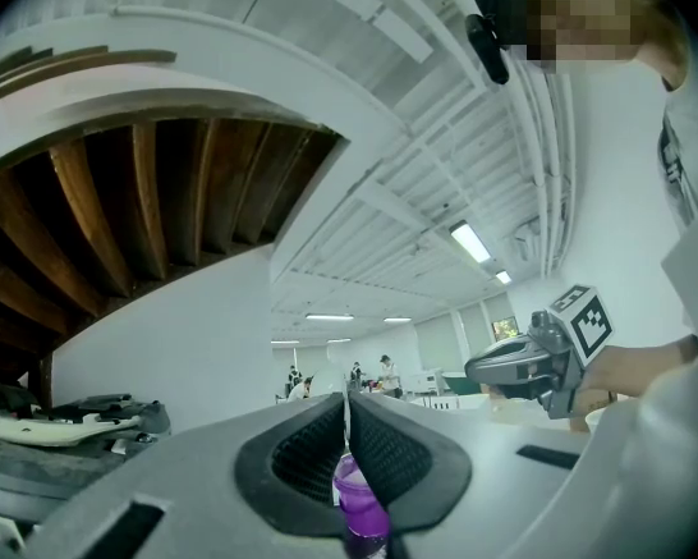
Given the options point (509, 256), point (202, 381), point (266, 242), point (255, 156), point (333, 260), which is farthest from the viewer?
point (509, 256)

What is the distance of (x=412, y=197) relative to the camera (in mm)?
1797

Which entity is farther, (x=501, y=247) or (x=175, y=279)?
(x=501, y=247)

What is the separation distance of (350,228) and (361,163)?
0.949 metres

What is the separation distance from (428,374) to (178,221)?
6.308 m

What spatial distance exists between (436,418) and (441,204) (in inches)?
87.77

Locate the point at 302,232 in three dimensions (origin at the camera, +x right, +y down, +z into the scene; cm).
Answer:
(-40.5, -42.0, 165.4)

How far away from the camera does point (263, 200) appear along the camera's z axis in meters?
1.282

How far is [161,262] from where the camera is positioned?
38.03 inches

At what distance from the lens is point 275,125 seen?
85.2 centimetres

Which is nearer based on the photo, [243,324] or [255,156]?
[255,156]

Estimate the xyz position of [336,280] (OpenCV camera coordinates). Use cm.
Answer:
(-19.5, 1.9, 311.7)

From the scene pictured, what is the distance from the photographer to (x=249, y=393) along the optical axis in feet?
4.115

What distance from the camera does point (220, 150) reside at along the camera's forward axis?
75.1 cm

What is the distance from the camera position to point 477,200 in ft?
6.059

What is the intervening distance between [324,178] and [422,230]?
1.218 metres

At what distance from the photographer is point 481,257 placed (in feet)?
7.677

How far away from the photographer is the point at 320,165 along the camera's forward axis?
1.279m

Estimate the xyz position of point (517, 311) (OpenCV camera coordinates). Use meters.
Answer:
(4.514, 0.758, 4.242)

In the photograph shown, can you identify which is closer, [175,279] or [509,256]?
[175,279]

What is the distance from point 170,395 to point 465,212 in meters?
2.872

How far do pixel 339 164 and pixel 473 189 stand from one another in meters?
1.453

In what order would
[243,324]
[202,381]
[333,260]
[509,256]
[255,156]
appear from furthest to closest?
[509,256], [333,260], [243,324], [202,381], [255,156]
